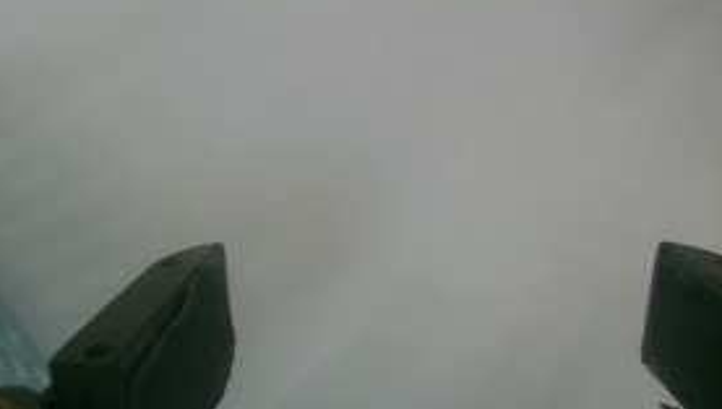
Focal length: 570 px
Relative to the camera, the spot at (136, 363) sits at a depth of 2.7 inches.
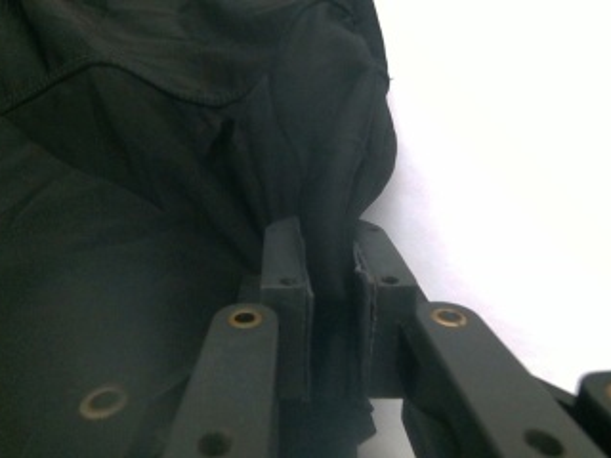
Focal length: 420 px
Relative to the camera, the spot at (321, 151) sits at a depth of 4.2 inches.
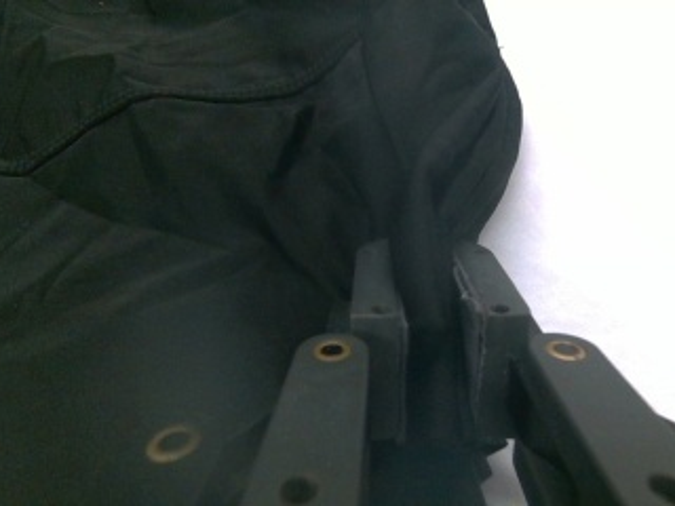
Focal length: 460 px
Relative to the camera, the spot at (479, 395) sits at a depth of 2.9 inches.
